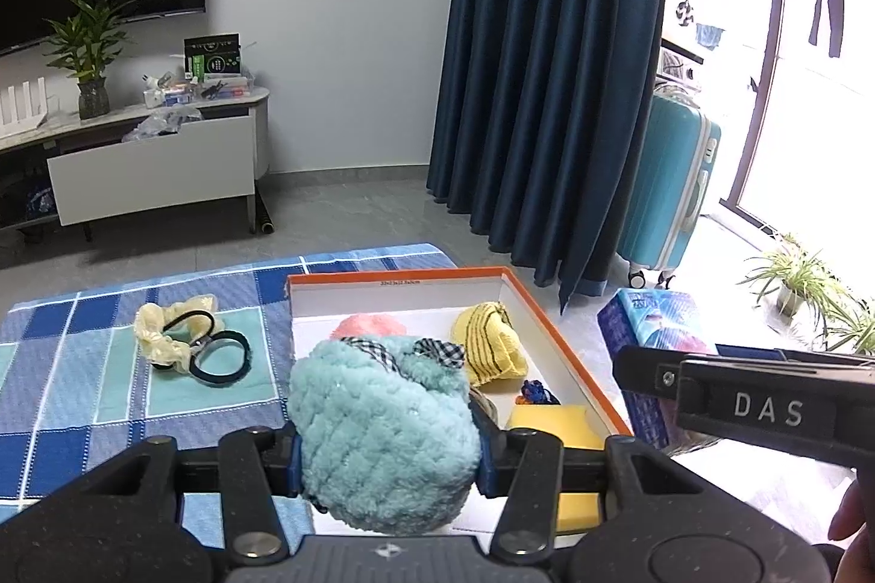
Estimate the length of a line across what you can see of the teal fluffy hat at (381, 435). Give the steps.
Physical size ≈ 4.2 cm
Opposite edges: (302, 445), (474, 425)
Size in pixels = √((474 - 302)² + (445 - 425)²) = 173 px
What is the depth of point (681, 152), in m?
1.063
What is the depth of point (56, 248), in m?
1.242
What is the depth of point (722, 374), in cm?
8.9
